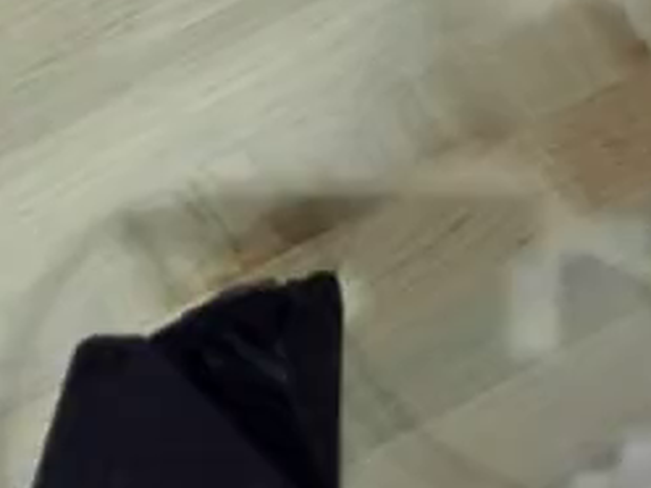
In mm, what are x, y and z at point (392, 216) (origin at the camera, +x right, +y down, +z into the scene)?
(29, -12, 408)

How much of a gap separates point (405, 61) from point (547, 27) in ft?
0.211

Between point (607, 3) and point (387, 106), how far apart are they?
108 mm

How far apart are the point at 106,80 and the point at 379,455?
0.197 m

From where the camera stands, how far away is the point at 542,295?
40.7 cm

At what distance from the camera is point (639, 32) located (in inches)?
16.38

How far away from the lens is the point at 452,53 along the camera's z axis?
16.26 inches

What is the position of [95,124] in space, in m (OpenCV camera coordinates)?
(-0.097, -0.051, 0.407)

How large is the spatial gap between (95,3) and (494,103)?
0.177 m

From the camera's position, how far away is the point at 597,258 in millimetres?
409

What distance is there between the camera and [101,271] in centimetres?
40.3

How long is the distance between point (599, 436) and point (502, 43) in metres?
0.174

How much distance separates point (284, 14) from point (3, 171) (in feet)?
0.449

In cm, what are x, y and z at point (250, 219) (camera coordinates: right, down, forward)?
(-3.2, -1.1, 40.6)

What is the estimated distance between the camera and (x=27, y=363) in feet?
1.313

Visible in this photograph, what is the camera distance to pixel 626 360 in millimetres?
406

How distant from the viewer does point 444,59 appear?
413 millimetres

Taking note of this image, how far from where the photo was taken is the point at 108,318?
0.402 metres
